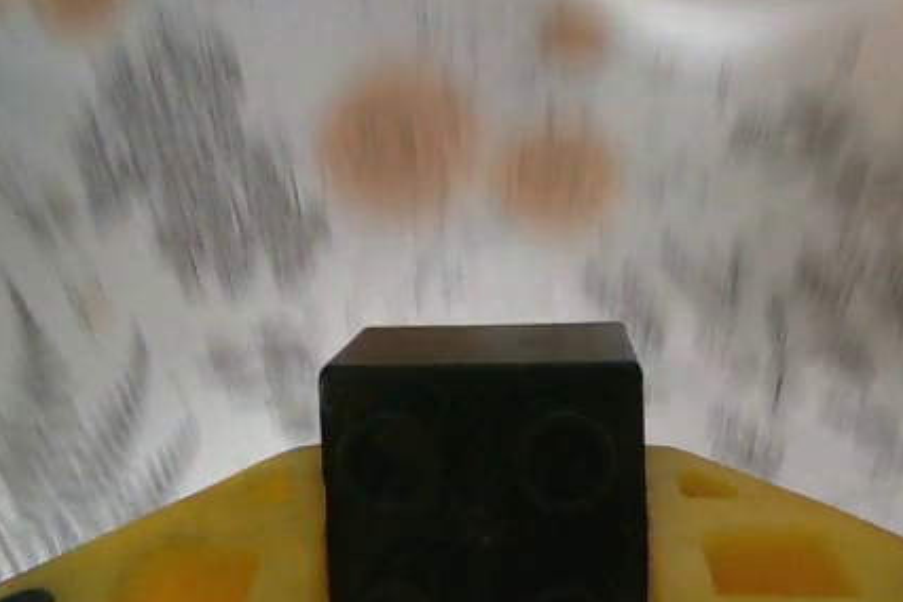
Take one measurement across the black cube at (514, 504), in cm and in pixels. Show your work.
Actual span ≈ 2.9 cm
Opposite edges: (327, 509), (644, 502)
Apparent span = sqrt((644 - 327)^2 + (509 - 502)^2) = 317 px
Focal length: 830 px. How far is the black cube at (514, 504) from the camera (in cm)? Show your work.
Distance = focal length * actual span / apparent span = 830 * 2.9 / 317 = 7.6 cm
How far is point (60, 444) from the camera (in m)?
0.21
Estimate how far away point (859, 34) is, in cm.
20.0
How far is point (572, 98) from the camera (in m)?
0.21
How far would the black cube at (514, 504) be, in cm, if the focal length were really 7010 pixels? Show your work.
Distance = focal length * actual span / apparent span = 7010 * 2.9 / 317 = 64.1 cm
